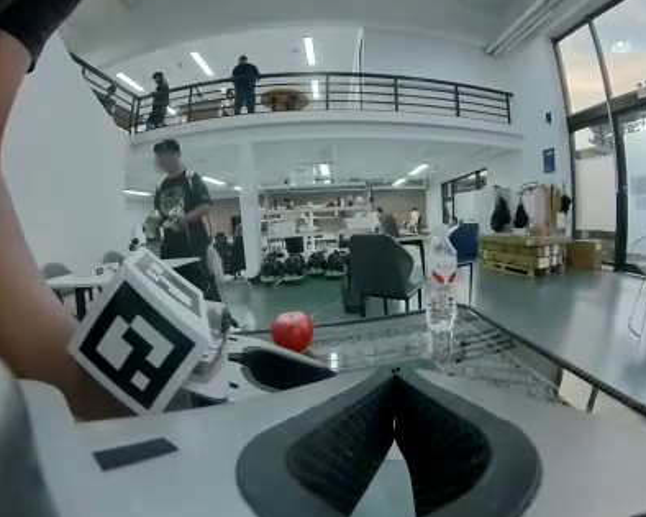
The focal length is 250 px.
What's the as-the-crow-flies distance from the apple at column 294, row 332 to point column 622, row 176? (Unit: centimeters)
Roughly 464 centimetres.
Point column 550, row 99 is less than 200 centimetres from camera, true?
No.
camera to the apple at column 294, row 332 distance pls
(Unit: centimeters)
Roughly 47 centimetres.
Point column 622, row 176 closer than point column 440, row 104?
Yes.
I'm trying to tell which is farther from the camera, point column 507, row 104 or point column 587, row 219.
Point column 507, row 104.
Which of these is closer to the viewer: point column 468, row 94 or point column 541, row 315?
Point column 541, row 315.
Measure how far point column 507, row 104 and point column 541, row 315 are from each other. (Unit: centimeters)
Roughly 477 centimetres.
